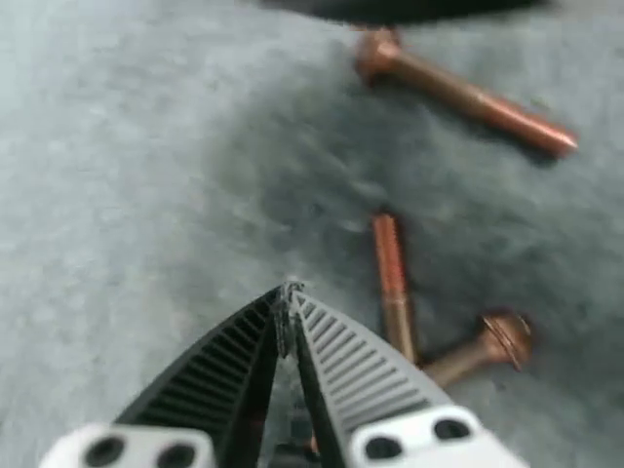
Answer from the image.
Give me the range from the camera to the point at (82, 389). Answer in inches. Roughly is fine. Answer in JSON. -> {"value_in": 9}
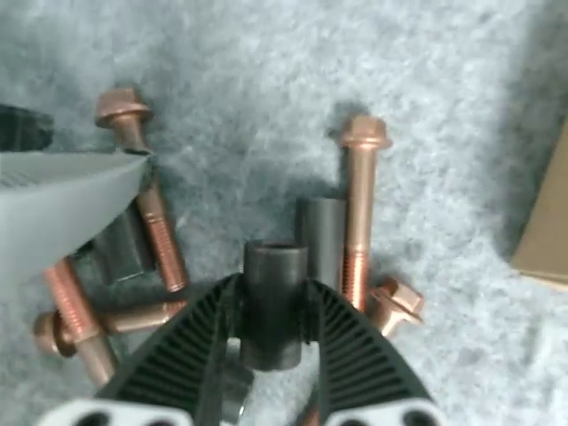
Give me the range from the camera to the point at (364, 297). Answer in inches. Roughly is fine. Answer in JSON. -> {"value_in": 6}
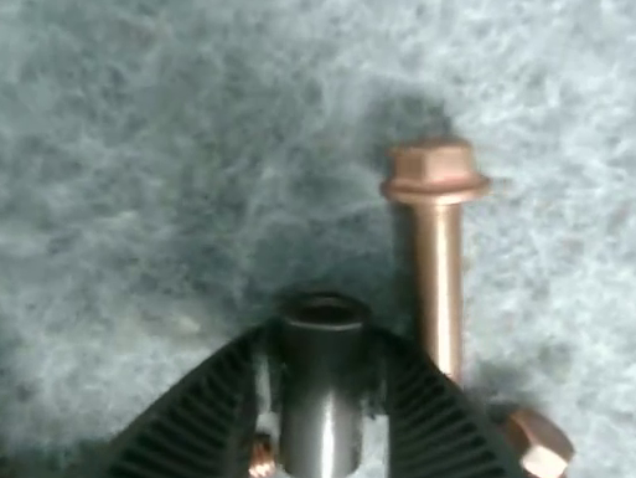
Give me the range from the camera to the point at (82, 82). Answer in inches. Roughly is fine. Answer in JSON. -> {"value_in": 4}
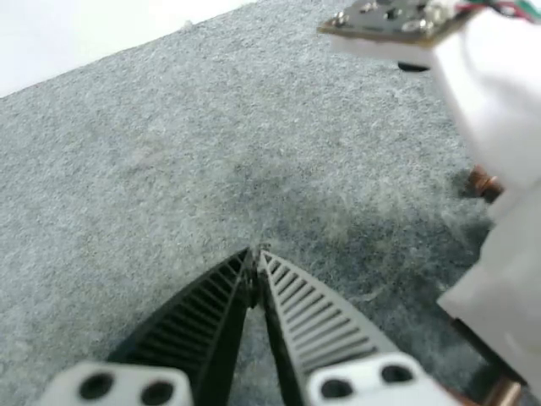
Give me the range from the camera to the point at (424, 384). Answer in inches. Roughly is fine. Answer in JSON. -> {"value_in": 3}
